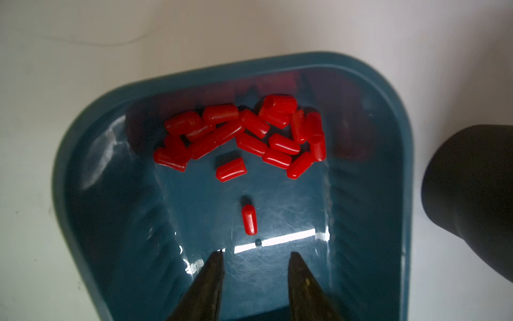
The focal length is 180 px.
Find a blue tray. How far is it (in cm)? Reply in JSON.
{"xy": [145, 217], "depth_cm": 12.4}
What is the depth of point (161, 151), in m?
0.127
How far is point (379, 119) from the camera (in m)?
0.093
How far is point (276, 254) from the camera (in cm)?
16.8
